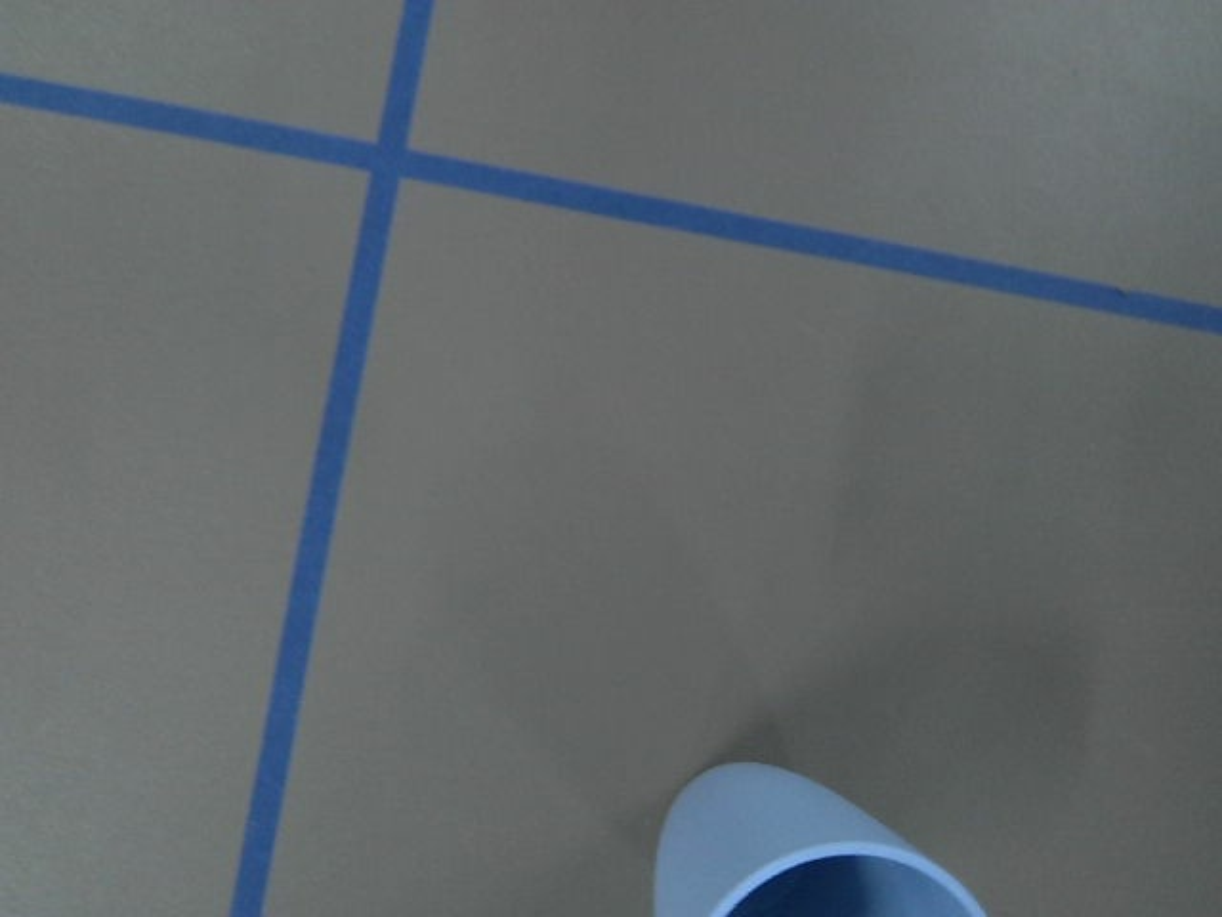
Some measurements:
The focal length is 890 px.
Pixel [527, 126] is 0.0 centimeters above the work surface.
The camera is 30.5 centimeters above the work surface.
